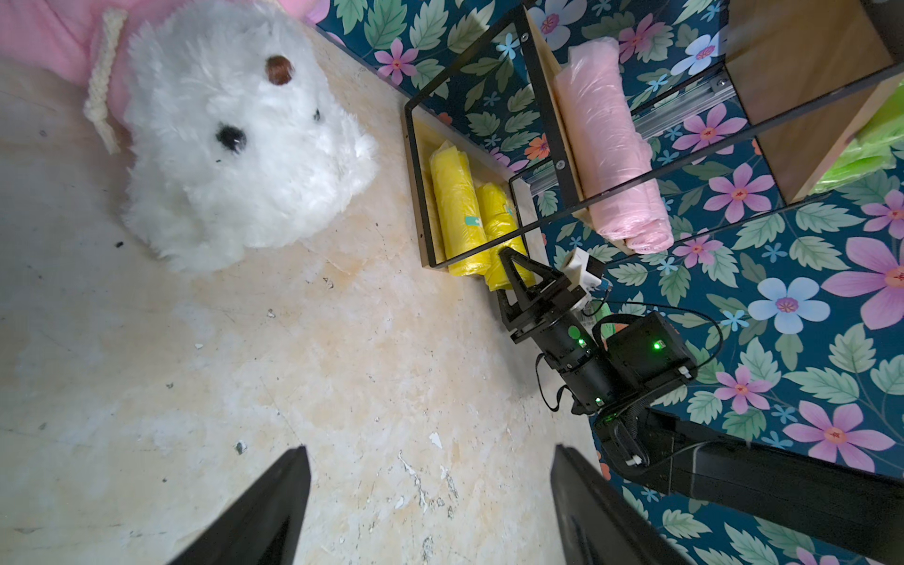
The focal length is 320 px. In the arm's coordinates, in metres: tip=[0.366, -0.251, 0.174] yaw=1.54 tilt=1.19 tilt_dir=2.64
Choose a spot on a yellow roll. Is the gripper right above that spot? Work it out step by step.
Yellow roll: at (500, 222)
Where the gripper would land: (238, 468)
Gap right in the picture: about 0.223 m
Gap up in the picture: about 0.271 m
Picture right, in the arm's axes = (cos(yaw), sin(yaw)) = (cos(1.54), sin(1.54)) = (0.031, 1.000)
Picture up, in the arm's axes = (-sin(yaw), cos(yaw)) = (-1.000, 0.031)
Move = gap right * picture right + gap up * picture up = 0.223 * (0.031, 1.000) + 0.271 * (-1.000, 0.031) = (-0.264, 0.231) m
New position = tip + move = (0.366, -0.251) + (-0.264, 0.231) = (0.102, -0.020) m
Distance to move = sqrt((-0.264)^2 + 0.231^2) = 0.351 m
Lined up (within 0.02 m)? 0.351 >= 0.02, so no
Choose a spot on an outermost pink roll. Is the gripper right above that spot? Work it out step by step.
Outermost pink roll: at (613, 156)
Where the gripper would land: (238, 468)
Gap right in the picture: about 0.154 m
Gap up in the picture: about 0.215 m
Picture right, in the arm's axes = (cos(yaw), sin(yaw)) = (cos(1.54), sin(1.54)) = (0.031, 1.000)
Picture up, in the arm's axes = (-sin(yaw), cos(yaw)) = (-1.000, 0.031)
Move = gap right * picture right + gap up * picture up = 0.154 * (0.031, 1.000) + 0.215 * (-1.000, 0.031) = (-0.210, 0.161) m
New position = tip + move = (0.366, -0.251) + (-0.210, 0.161) = (0.156, -0.090) m
Distance to move = sqrt((-0.210)^2 + 0.161^2) = 0.265 m
Lined up (within 0.02 m)? 0.265 >= 0.02, so no
